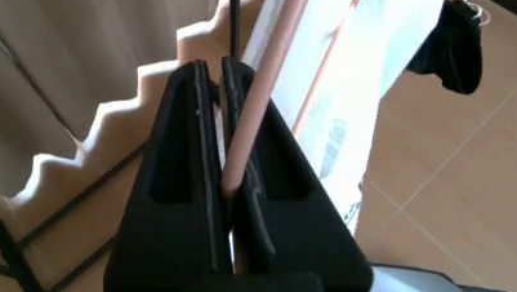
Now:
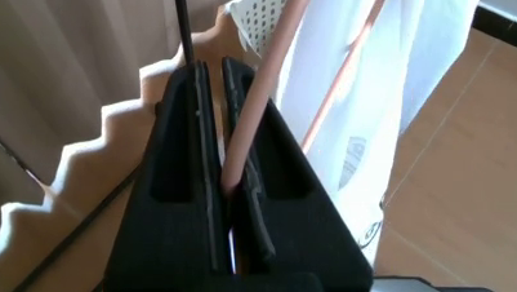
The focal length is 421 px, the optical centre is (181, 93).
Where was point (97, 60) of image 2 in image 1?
[138, 16]
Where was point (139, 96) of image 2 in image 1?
[176, 57]
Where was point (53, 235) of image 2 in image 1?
[78, 184]
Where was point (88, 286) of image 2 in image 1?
[104, 235]
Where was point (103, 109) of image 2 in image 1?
[140, 69]
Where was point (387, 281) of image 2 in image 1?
[407, 271]
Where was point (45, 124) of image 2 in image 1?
[80, 75]
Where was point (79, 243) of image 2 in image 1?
[101, 195]
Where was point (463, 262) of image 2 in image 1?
[486, 264]
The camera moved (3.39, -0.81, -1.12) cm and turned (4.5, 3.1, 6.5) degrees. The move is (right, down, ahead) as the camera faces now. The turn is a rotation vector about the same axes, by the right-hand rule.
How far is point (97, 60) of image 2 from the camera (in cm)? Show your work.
Match in image 1: (138, 16)
Lens distortion: small
Corrected for the turn = (138, 16) rotated by (-4.5, -3.1, -6.5) degrees = (109, 56)
Shift in x = 109 - 97 = 12 px
Pixels from centre = 109 - 181 = -72 px
Depth = (focal length × move right - pixels from centre × move ahead) / shift = (421 × 3.39 - (-72) × (-1.12)) / 12 = (1427.19 - 80.64) / 12 = 1346.55 / 12 = 112.2 cm
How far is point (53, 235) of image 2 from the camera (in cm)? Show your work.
Match in image 1: (78, 184)
Lens distortion: small
Corrected for the turn = (78, 184) rotated by (-4.5, -3.1, -6.5) degrees = (64, 234)
Shift in x = 64 - 53 = 11 px
Pixels from centre = 64 - 181 = -117 px
Depth = (focal length × move right - pixels from centre × move ahead) / shift = (421 × 3.39 - (-117) × (-1.12)) / 11 = (1427.19 - 131.04) / 11 = 1296.15 / 11 = 117.8 cm
